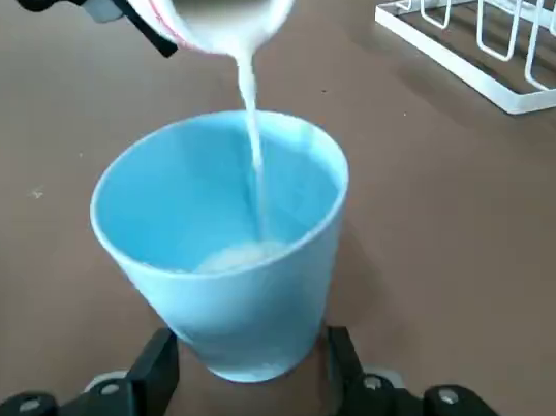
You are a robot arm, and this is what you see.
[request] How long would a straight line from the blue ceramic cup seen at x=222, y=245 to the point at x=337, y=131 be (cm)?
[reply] 14.6
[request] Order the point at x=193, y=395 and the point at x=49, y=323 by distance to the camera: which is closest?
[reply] point at x=193, y=395
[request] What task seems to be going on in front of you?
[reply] A whitish liquid is being poured from one container into a light blue cup.
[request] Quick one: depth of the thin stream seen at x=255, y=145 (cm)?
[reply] 13.9
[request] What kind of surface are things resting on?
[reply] A plain brown surface
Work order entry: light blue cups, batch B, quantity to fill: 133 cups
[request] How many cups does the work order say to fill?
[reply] 133 cups
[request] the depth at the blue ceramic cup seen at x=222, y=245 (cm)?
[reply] 17.4
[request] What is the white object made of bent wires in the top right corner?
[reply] It looks like part of a white wire rack.
